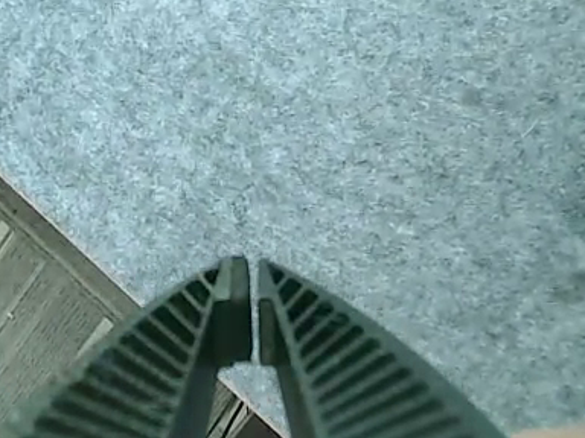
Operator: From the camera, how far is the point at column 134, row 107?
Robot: 282 mm
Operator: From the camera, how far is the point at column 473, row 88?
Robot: 246 mm
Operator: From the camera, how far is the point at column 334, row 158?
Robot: 263 mm
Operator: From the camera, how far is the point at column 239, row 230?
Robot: 277 mm
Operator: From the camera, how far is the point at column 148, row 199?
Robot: 285 mm
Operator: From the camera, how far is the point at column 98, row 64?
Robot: 283 mm
